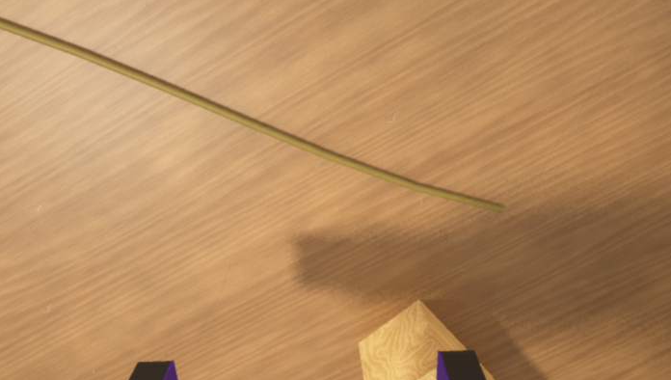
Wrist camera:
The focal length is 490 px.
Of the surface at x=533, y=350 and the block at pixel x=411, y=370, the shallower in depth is the block at pixel x=411, y=370.
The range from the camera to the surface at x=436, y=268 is 219 mm.
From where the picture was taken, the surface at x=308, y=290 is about 220 mm away.
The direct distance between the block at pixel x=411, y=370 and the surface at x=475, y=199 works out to 75 mm.
